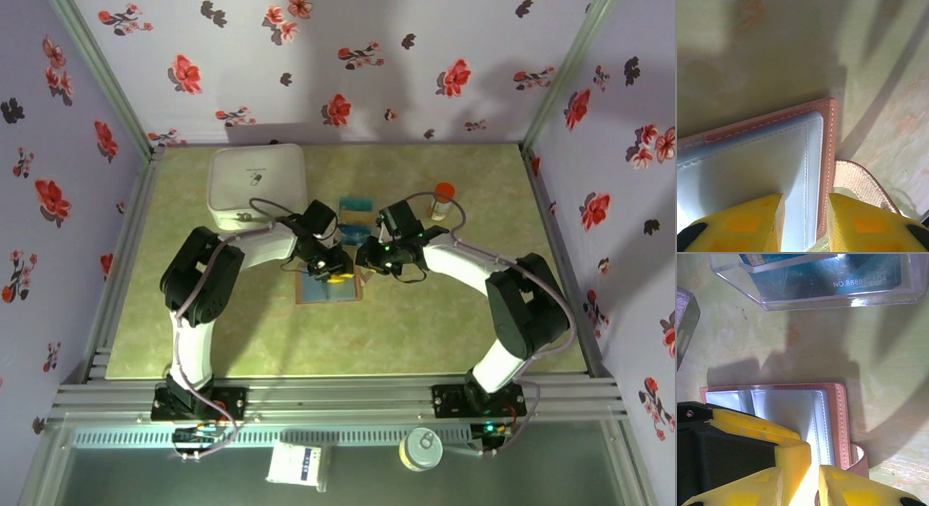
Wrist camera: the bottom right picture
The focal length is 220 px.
**Question:** How far must you still advance to be level with the teal card at (840, 276)?
A: 18 millimetres
B: 57 millimetres
C: 26 millimetres
D: 39 millimetres
**Answer:** B

**Question:** wrist camera: gripper needs up or down to point at the teal card at (840, 276)?
A: down
B: up
**Answer:** B

**Question:** Which way is the open card holder at (784, 404) from the gripper, left or right?
A: right
B: left
**Answer:** B

**Question:** Should the jaws be shifted right to match up with the teal card at (840, 276)?
A: Yes
B: No
**Answer:** A

**Question:** How far does the camera sit from the open card holder at (784, 404)?
A: 346 millimetres
B: 161 millimetres
C: 35 millimetres
D: 75 millimetres
**Answer:** B

